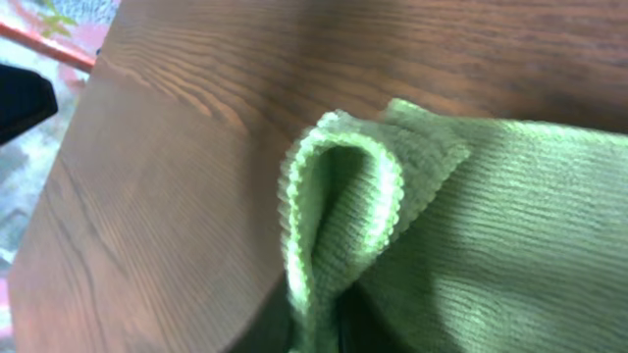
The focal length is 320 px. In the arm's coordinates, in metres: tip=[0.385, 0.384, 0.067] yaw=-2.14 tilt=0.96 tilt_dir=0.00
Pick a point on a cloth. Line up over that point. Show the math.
Cloth: pixel (452, 211)
Where the gripper would land: (391, 290)
Gap right in the image: about 0.030 m
Gap up in the image: about 0.031 m
Image right, in the arm's axes = (cos(yaw), sin(yaw)) = (cos(-2.14), sin(-2.14)) = (-0.539, -0.842)
Image up, in the arm's axes = (-sin(yaw), cos(yaw)) = (0.842, -0.539)
Move = gap right * image right + gap up * image up = 0.030 * (-0.539, -0.842) + 0.031 * (0.842, -0.539) = (0.010, -0.042) m
Goal = tip + move = (0.385, 0.384) + (0.010, -0.042) = (0.395, 0.342) m
Length of the move = sqrt(0.010^2 + (-0.042)^2) = 0.043 m
Lined up to begin with (within 0.02 m)? 0.043 >= 0.02, so no
